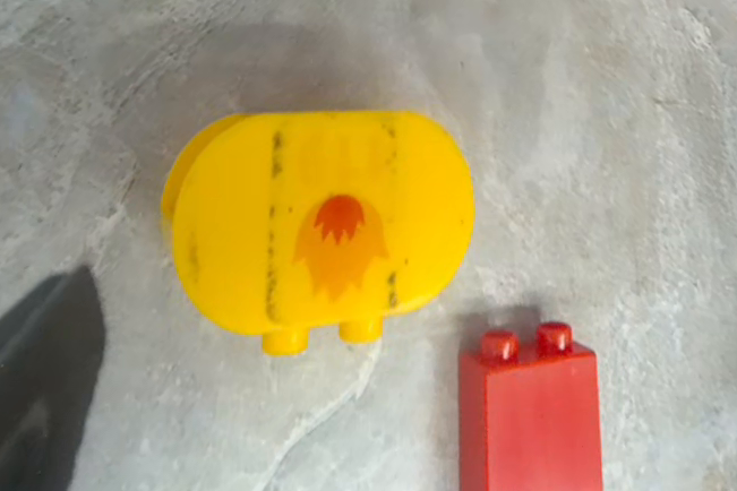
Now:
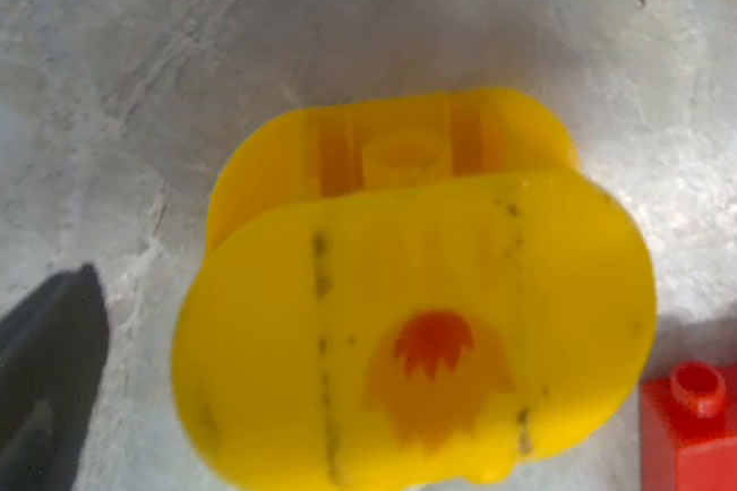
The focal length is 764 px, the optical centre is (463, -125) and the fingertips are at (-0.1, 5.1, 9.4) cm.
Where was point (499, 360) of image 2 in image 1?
[380, 234]
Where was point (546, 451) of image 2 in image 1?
[403, 309]
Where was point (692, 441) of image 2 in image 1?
[496, 370]
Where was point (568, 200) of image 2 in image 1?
[424, 131]
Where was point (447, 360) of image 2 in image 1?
[348, 231]
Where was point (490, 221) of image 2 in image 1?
[378, 138]
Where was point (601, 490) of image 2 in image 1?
[429, 450]
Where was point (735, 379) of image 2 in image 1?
[525, 337]
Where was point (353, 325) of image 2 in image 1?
[293, 198]
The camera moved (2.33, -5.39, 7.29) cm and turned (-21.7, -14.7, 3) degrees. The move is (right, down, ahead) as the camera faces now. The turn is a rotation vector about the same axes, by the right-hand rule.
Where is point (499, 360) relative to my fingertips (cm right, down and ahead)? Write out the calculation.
Same point in image 1: (380, 234)
Lens distortion: small
Without the rotation = (380, 234) rotated by (21.7, 14.7, -3) degrees = (588, -80)
Disparity in y = -80 - 360 = -440 px
Pixels from centre = -80 - (-125) = 45 px
Depth = (focal length · move down - pixels from centre · move ahead) / disparity = (764 · (-5.39) - 45 · 7.29) / (-440) = (-4117.96 - 328.05) / (-440) = -4446.01 / (-440) = 10.1 cm
Right of the camera ≈ 0.5 cm
Down from the camera ≈ 6.0 cm
From the fingertips = (right, down, depth) - fingertips = (0.5, 6.0, 10.1) - (-0.1, 5.1, 9.4) = (0.6, 0.9, 0.7) cm
Would the fingertips close on that exact spot? maybe
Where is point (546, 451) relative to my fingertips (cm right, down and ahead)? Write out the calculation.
Same point in image 1: (403, 309)
Lens distortion: small
Without the rotation = (403, 309) rotated by (21.7, 14.7, -3) degrees = (611, -19)
Disparity in y = -19 - 451 = -470 px
Pixels from centre = -19 - (-125) = 106 px
Depth = (focal length · move down - pixels from centre · move ahead) / disparity = (764 · (-5.39) - 106 · 7.29) / (-470) = (-4117.96 - 772.74) / (-470) = -4890.7 / (-470) = 10.4 cm
Right of the camera ≈ 1.1 cm
Down from the camera ≈ 7.3 cm
From the fingertips = (right, down, depth) - fingertips = (1.1, 7.3, 10.4) - (-0.1, 5.1, 9.4) = (1.2, 2.2, 1.0) cm
Would the fingertips close on that exact spot? no
